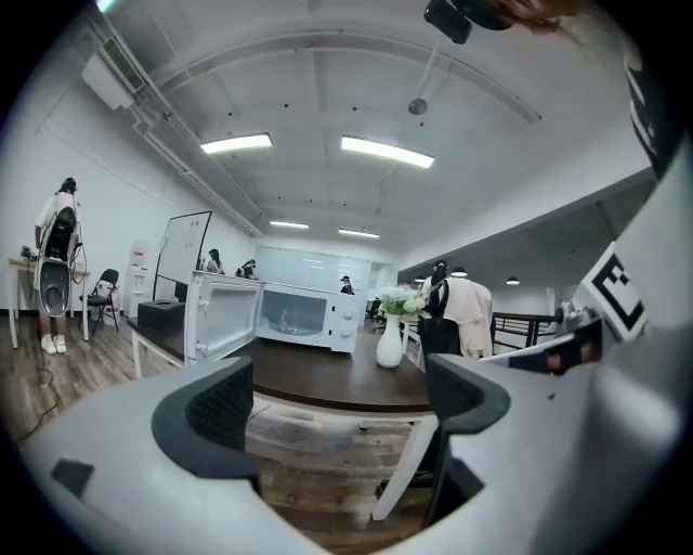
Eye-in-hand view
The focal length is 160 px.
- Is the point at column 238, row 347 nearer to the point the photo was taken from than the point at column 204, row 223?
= yes
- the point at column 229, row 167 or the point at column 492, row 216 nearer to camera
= point at column 492, row 216
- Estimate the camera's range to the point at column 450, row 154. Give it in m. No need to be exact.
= 2.3
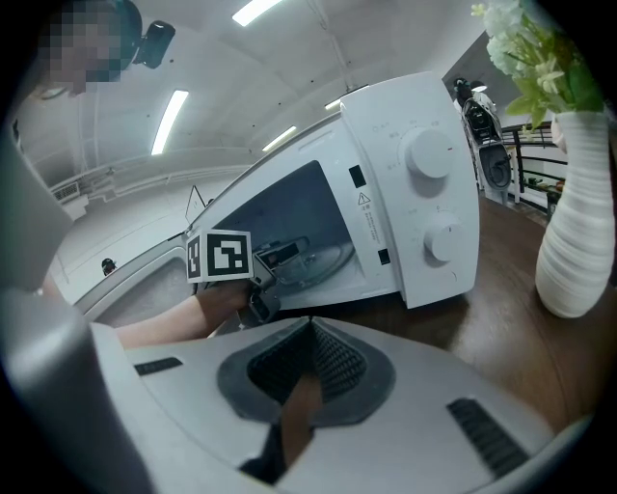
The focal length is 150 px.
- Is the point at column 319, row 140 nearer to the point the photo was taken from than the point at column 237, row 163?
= yes
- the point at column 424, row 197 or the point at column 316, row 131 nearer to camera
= point at column 424, row 197
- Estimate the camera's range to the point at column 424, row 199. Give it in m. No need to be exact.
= 0.1
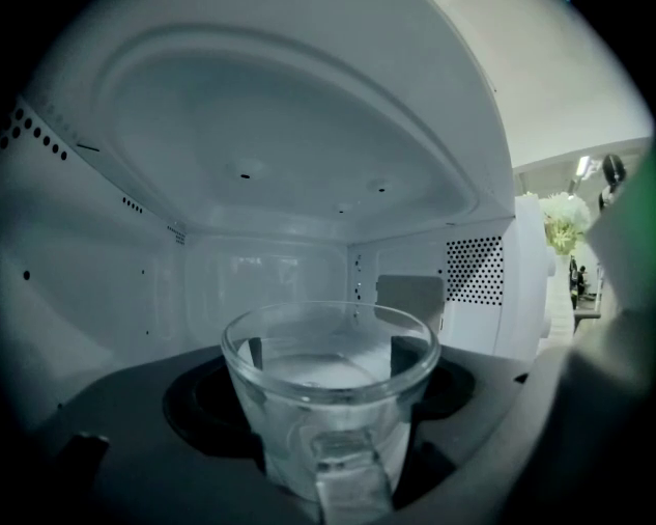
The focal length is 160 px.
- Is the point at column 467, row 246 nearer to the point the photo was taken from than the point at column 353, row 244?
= yes
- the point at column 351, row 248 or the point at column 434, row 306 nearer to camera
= point at column 434, row 306
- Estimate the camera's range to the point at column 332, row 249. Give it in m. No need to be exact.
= 0.3
